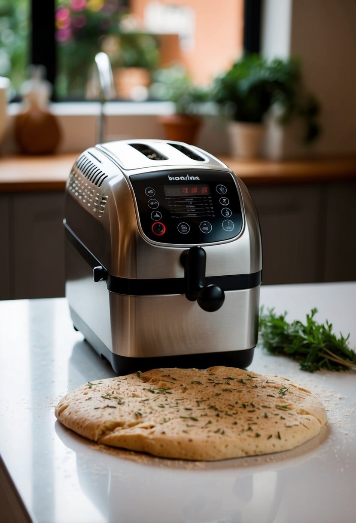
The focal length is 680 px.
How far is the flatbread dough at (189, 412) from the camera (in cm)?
79.6
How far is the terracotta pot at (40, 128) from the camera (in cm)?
293.9
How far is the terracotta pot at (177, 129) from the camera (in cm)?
307.8
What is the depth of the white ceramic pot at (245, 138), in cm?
313.1
